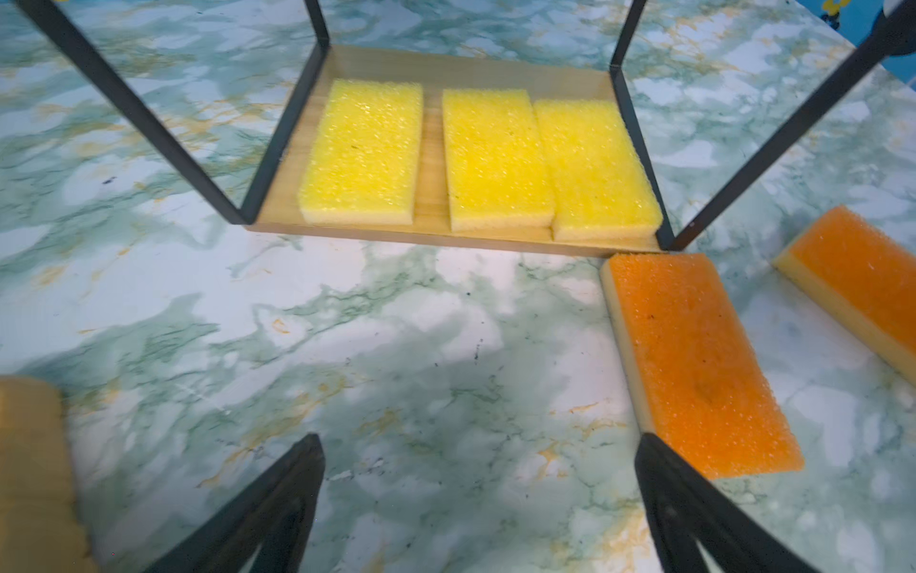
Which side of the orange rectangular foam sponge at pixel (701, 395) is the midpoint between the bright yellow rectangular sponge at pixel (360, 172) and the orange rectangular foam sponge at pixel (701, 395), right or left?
left
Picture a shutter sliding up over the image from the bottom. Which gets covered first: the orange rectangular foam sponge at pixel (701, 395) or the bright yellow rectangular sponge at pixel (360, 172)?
the orange rectangular foam sponge
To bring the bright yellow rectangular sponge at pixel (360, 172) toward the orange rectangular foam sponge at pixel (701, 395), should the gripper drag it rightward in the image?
yes
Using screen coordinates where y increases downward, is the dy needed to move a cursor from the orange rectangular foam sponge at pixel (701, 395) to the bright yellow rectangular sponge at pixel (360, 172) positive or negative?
negative
